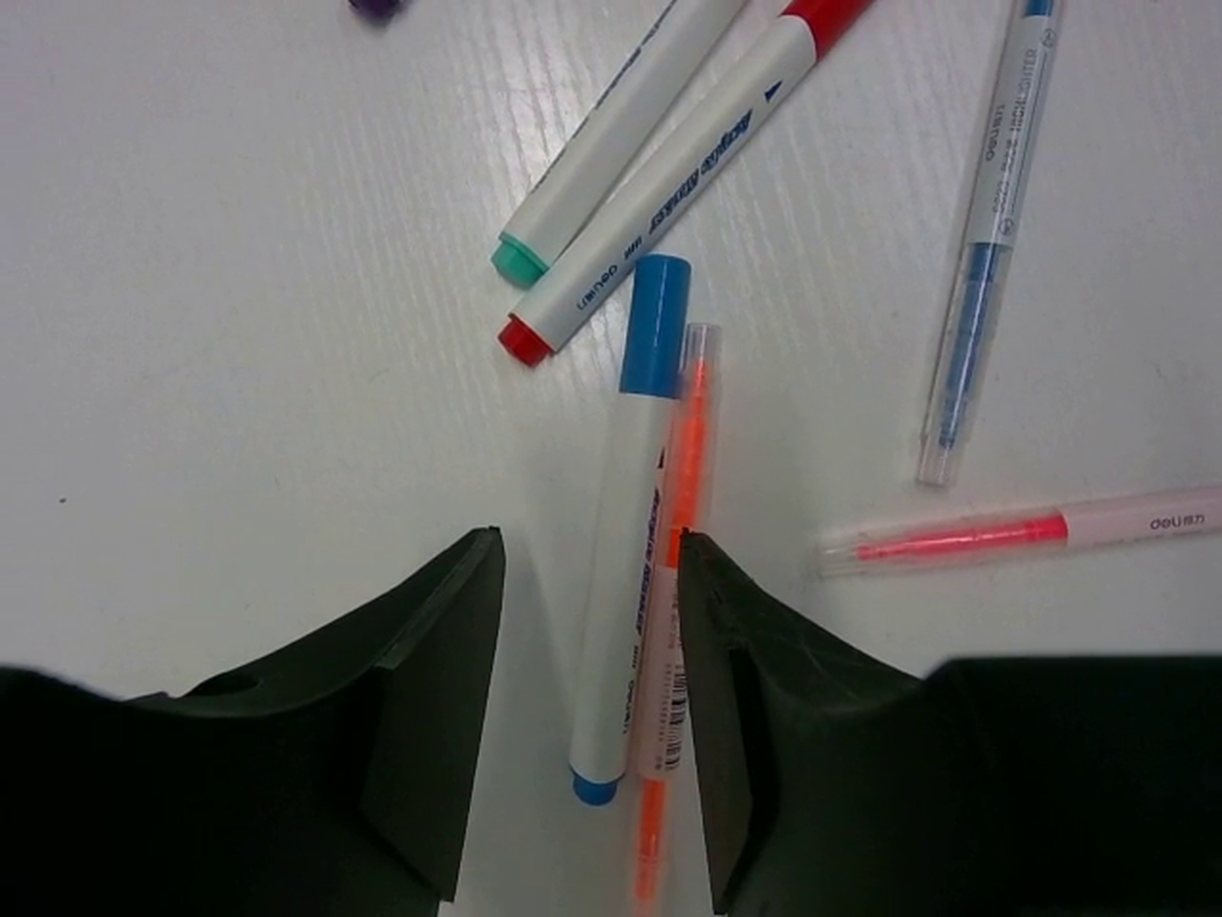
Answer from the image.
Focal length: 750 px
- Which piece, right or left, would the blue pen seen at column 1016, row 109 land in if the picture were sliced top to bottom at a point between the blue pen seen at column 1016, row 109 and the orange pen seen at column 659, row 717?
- Right.
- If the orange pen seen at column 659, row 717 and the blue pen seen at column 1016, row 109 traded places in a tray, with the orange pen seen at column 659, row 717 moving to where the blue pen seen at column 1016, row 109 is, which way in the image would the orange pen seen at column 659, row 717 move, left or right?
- Right.
